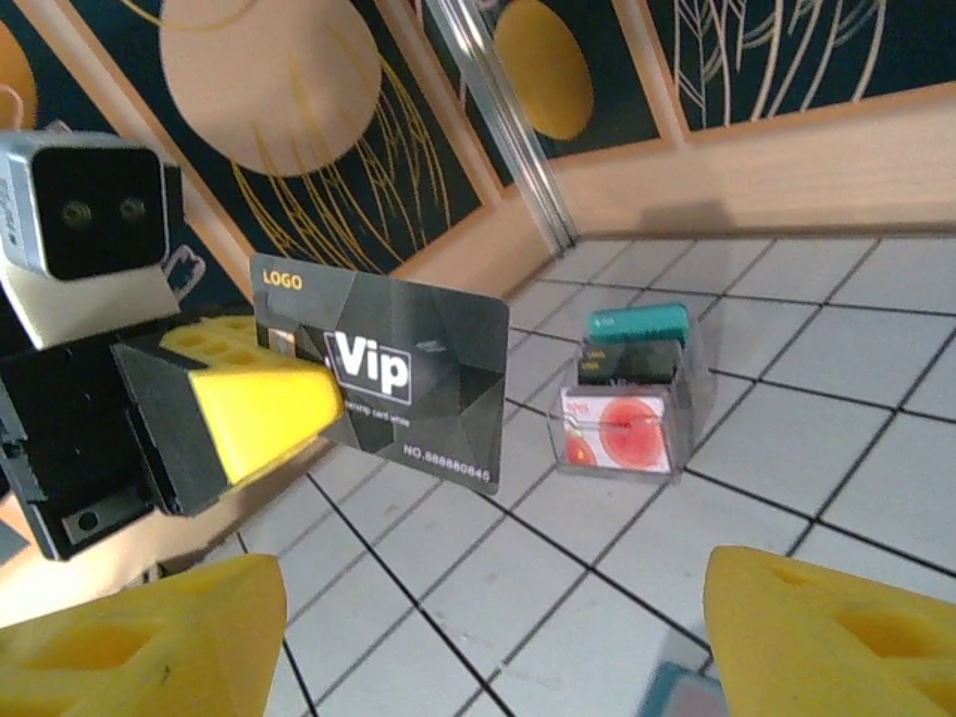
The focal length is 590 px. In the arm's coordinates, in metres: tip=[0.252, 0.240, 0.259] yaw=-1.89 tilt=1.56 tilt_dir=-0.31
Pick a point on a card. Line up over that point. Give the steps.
Card: pixel (416, 351)
Spot straight below the gripper: below the picture
Gap right in the picture ~ -0.013 m
Gap up in the picture ~ 0.069 m
Picture right, in the arm's axes = (cos(yaw), sin(yaw)) = (cos(-1.89), sin(-1.89)) = (-0.314, -0.949)
Picture up, in the arm's axes = (-sin(yaw), cos(yaw)) = (0.949, -0.314)
Move = gap right * picture right + gap up * picture up = -0.013 * (-0.314, -0.949) + 0.069 * (0.949, -0.314) = (0.070, -0.009) m
Target = tip + move = (0.252, 0.240) + (0.070, -0.009) = (0.322, 0.231) m
Distance to move = sqrt(0.070**2 + (-0.009)**2) = 0.071 m
Lined up already (within 0.02 m)? 0.071 >= 0.02, so no
